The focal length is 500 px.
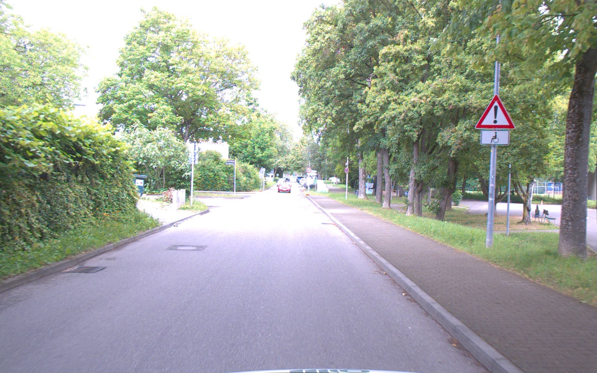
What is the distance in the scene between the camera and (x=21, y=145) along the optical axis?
28.3 ft

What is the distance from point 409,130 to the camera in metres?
18.3

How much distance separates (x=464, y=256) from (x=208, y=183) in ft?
146

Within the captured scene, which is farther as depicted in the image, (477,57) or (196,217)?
(196,217)

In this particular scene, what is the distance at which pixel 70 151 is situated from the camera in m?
11.3

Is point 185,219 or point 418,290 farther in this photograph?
point 185,219

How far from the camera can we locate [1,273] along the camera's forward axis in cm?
688

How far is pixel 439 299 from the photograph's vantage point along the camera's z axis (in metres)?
6.32

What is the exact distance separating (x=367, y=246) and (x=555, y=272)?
14.4 feet

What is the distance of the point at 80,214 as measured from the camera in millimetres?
10938

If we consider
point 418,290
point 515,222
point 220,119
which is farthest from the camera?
point 220,119

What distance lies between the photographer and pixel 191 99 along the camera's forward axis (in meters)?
39.2

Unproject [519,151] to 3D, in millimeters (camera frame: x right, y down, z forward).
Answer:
(7238, -1008, 16836)

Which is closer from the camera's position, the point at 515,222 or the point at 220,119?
the point at 515,222

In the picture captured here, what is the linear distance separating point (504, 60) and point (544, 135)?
26.5 meters

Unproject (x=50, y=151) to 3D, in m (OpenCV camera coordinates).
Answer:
(-4.60, -0.55, 9.13)

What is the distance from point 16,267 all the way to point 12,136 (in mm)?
2061

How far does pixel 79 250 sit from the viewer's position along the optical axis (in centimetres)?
929

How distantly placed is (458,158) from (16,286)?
700 inches

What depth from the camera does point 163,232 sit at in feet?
46.6

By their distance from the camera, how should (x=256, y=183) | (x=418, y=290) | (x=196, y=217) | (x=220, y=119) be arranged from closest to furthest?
(x=418, y=290), (x=196, y=217), (x=220, y=119), (x=256, y=183)

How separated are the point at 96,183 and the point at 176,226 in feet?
13.8

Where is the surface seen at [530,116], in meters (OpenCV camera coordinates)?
(9.73, -2.72, 21.48)
